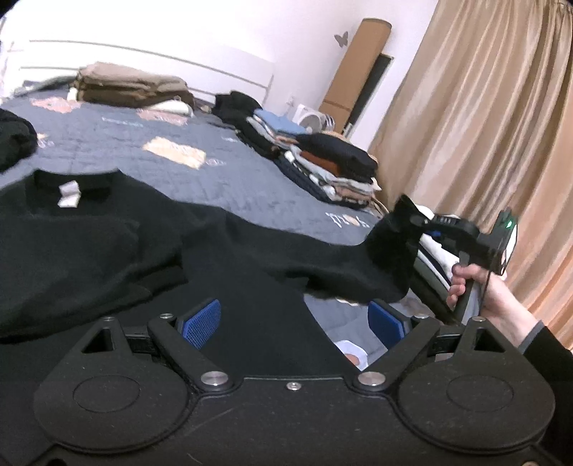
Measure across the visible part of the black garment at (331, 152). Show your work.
True span ≈ 33.9 cm
Opposite edges: (296, 135), (375, 174)
Apparent span = √((375 − 296)² + (174 − 135)²) = 88 px
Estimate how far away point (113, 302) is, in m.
0.225
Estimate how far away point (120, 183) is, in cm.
34.5
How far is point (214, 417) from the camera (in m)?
0.047
